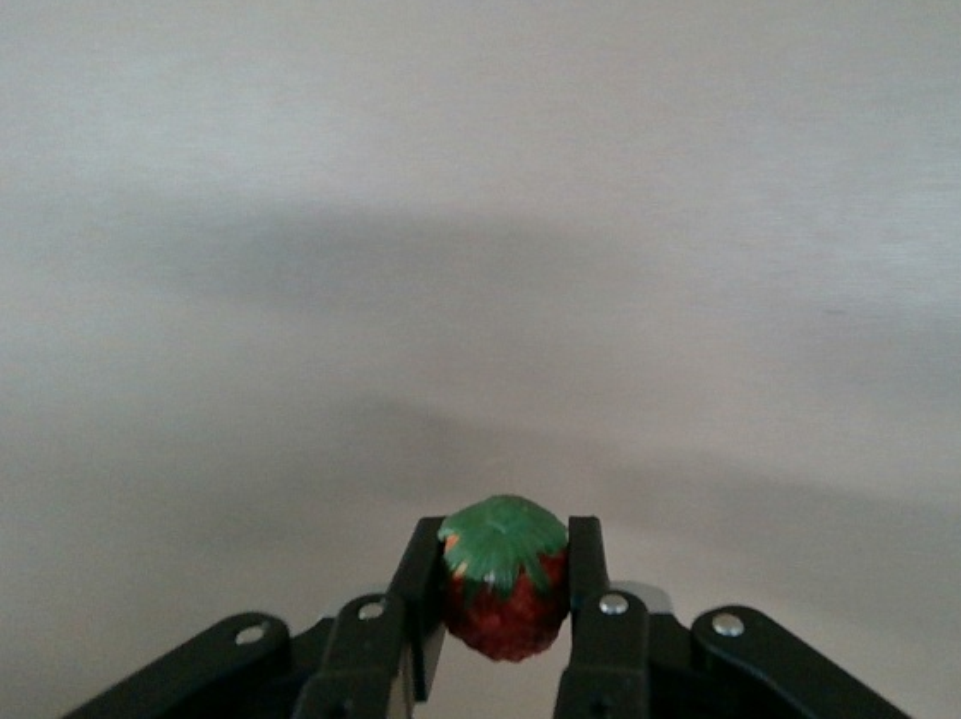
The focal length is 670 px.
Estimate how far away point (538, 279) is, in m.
0.23
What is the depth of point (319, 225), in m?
0.23
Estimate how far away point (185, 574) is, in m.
0.26
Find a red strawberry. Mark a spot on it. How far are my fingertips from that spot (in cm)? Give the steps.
Where the fingertips would meet: at (508, 552), depth: about 16.4 cm
Red strawberry: at (504, 588), depth: about 13.3 cm
Forward = object depth - fingertip depth = 13.3 - 16.4 = -3.1 cm
Right of the fingertips: about 0.1 cm
Down from the fingertips: about -0.4 cm
Distance = sqrt(forward^2 + right^2 + down^2) = sqrt((-3.1)^2 + 0.1^2 + (-0.4)^2) = 3.1 cm
